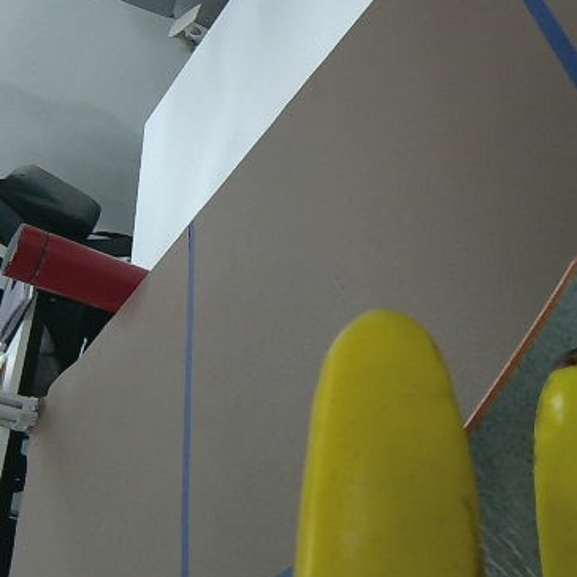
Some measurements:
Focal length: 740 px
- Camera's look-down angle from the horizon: 29°
